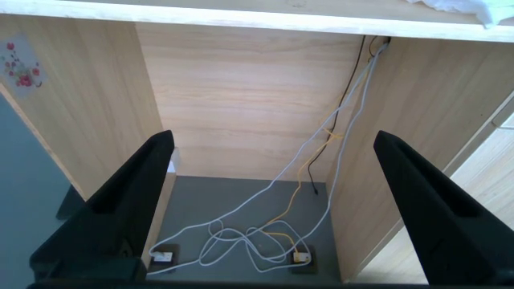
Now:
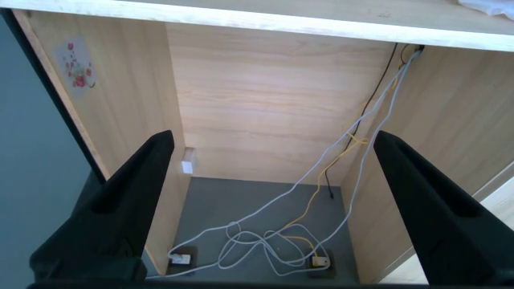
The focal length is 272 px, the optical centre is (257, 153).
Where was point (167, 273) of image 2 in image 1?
[149, 270]
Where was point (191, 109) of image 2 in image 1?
[169, 108]
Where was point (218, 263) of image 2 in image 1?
[199, 260]
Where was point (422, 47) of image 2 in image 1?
[389, 39]
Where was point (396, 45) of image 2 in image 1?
[364, 38]
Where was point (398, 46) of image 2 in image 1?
[366, 38]
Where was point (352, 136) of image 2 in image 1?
[329, 131]
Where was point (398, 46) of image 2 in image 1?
[366, 39]
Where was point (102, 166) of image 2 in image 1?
[61, 165]
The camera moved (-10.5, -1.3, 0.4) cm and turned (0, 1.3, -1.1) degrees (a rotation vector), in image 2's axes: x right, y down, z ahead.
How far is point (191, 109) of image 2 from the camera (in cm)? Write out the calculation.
Match in image 1: (169, 108)
Lens distortion: small
Corrected for the turn = (169, 108) rotated by (0, -1.3, 1.1) degrees = (163, 106)
Shift in x = 163 − 191 = -28 px
Pixels from centre = 163 − 257 = -94 px
Depth = (focal length × move right − pixels from centre × move ahead) / shift = (272 × (-10.5) − (-94) × 0.4) / (-28) = (-2856 − (-37.6)) / (-28) = -2818.4 / (-28) = 100.7 cm
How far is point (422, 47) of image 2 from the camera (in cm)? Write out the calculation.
Match in image 1: (389, 39)
Lens distortion: small
Corrected for the turn = (389, 39) rotated by (0, -1.3, 1.1) degrees = (384, 43)
Shift in x = 384 − 422 = -38 px
Pixels from centre = 384 − 257 = 127 px
Depth = (focal length × move right − pixels from centre × move ahead) / shift = (272 × (-10.5) − 127 × 0.4) / (-38) = (-2856 − 50.8) / (-38) = -2906.8 / (-38) = 76.5 cm
